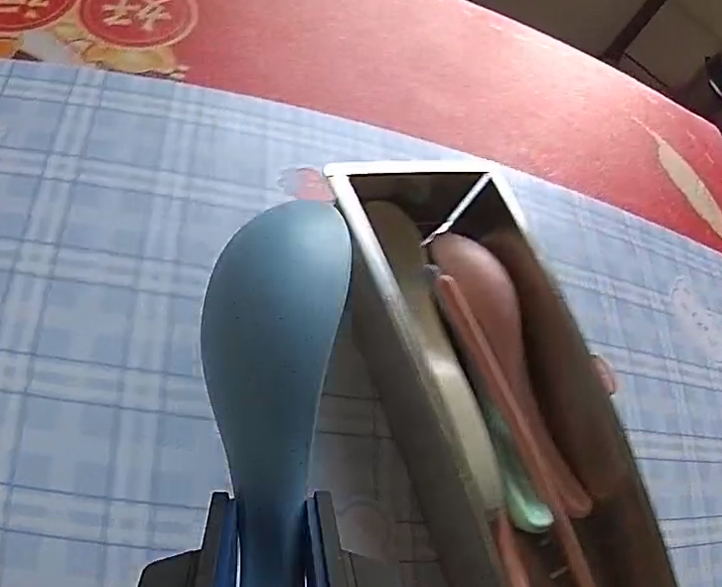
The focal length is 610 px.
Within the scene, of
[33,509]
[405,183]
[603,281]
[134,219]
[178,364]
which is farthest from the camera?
[603,281]

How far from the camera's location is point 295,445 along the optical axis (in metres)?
0.120

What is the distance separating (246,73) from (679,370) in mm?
315

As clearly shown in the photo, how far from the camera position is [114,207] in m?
0.247

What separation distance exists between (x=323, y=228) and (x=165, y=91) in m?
0.200

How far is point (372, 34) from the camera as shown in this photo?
1.292ft

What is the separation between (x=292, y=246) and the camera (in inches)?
5.11

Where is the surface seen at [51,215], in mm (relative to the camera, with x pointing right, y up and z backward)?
(-129, 36, -232)

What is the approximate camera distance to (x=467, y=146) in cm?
36.6

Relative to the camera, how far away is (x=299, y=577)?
111mm

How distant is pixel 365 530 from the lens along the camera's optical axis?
22.0cm

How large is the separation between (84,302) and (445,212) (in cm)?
17.7

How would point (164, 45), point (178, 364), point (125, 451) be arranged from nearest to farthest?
1. point (125, 451)
2. point (178, 364)
3. point (164, 45)

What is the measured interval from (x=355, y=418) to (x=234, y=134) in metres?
0.152

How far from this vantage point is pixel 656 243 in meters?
0.408

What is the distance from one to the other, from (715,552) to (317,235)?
0.314 meters

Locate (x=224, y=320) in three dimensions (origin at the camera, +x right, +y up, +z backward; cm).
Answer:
(-2.8, -0.5, -12.4)

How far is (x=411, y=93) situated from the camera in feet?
1.224

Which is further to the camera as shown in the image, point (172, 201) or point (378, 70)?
point (378, 70)

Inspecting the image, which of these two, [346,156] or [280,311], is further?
[346,156]

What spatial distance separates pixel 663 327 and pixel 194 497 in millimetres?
308

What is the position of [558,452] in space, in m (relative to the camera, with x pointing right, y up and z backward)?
(0.093, -0.071, -0.267)
